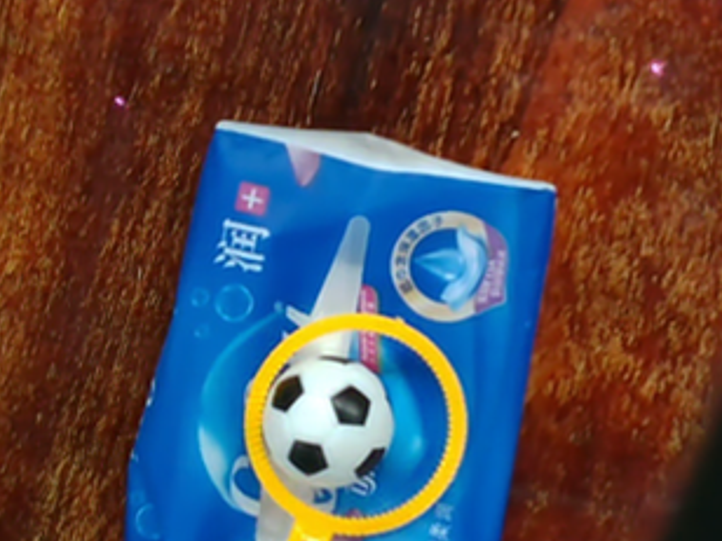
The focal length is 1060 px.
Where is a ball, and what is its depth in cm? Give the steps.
Location: (329, 413)
Edges: (328, 357), (328, 488)
Apparent size = 488 − 357 = 131 px
True size ≈ 3.4 cm
Depth = focal length × true size / apparent size = 1060 × 3.4 / 131 = 27.5 cm
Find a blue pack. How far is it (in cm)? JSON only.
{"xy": [343, 226], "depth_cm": 28.7}
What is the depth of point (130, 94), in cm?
33.3
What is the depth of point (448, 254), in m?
0.288
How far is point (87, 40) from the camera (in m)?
0.334
